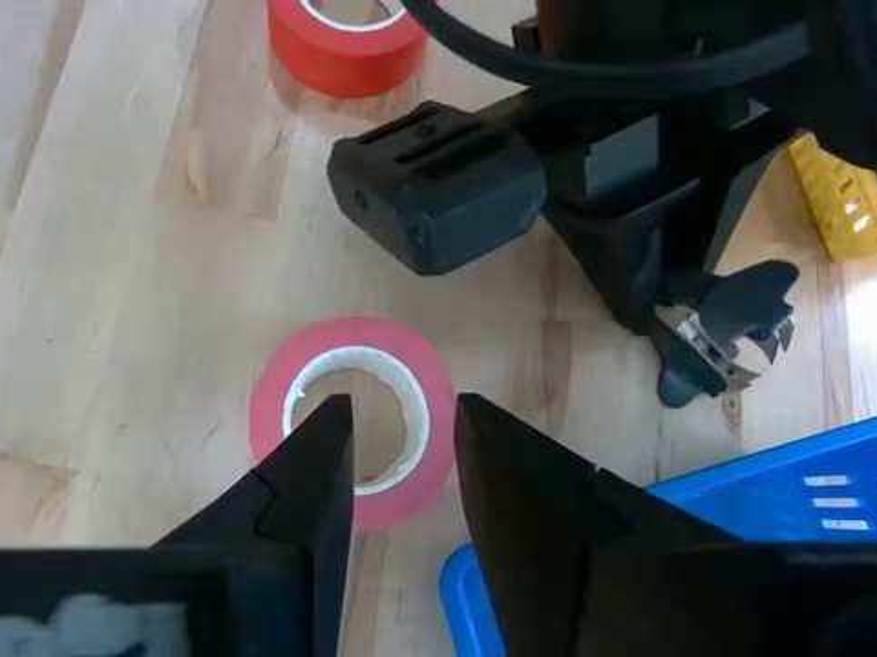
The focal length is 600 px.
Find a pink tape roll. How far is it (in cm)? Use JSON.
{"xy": [353, 344], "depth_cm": 17.8}
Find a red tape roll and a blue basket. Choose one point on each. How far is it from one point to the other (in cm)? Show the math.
Red tape roll: at (353, 61), depth ~ 20.9 cm
Blue basket: at (845, 486), depth ~ 18.3 cm
Gap across the image ~ 21.0 cm
Depth gap = 20.9 - 18.3 = 2.6 cm
Total distance = sqrt(gap across the image**2 + depth gap**2) = sqrt(21.0**2 + 2.6**2) = 21.2 cm
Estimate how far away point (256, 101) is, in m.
0.223
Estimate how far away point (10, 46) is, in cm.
21.8
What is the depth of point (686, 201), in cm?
17.8
